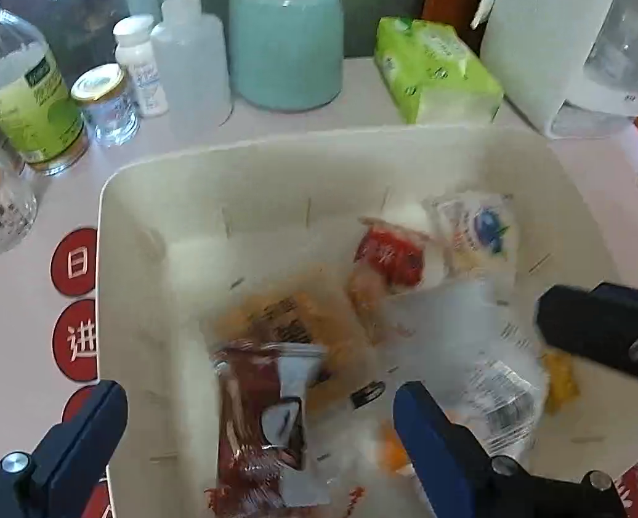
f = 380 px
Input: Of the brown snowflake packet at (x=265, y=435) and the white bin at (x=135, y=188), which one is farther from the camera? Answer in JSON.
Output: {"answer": "white bin"}
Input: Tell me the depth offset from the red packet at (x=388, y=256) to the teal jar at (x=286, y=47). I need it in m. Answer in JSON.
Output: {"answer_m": 0.04}
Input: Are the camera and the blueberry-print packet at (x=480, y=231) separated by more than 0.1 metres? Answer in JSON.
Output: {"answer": true}
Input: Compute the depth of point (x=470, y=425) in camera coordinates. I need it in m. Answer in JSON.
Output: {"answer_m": 0.20}
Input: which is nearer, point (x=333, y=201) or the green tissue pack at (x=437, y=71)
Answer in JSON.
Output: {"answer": "point (x=333, y=201)"}
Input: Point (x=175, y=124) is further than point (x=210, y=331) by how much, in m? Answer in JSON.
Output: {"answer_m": 0.12}
